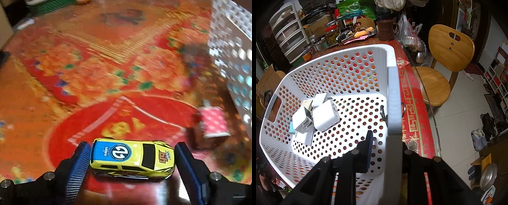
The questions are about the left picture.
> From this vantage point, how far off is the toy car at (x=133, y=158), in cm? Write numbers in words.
Ten centimetres
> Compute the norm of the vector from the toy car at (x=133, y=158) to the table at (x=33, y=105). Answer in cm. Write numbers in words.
Seventeen centimetres
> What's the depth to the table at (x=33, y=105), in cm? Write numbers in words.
Twenty centimetres
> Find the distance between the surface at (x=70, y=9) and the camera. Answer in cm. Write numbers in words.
Forty-seven centimetres
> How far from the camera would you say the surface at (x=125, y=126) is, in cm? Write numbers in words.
Seventeen centimetres
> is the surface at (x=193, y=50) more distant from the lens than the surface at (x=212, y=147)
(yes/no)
Yes
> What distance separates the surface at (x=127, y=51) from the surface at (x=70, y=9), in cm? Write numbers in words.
Thirty-eight centimetres
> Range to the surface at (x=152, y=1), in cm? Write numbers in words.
Forty-three centimetres
